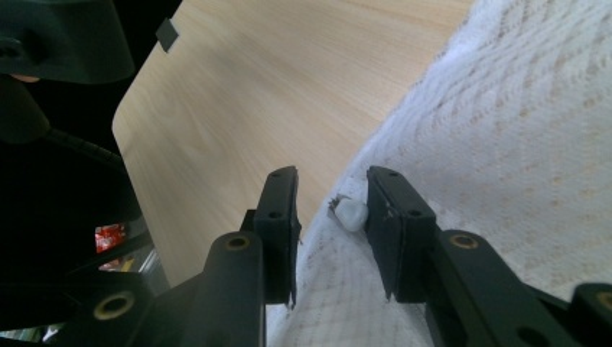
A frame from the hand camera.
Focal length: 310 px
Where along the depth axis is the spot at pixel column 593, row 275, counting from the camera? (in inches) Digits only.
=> 3.1
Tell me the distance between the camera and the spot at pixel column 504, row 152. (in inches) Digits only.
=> 4.0
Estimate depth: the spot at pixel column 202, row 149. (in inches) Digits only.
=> 8.3
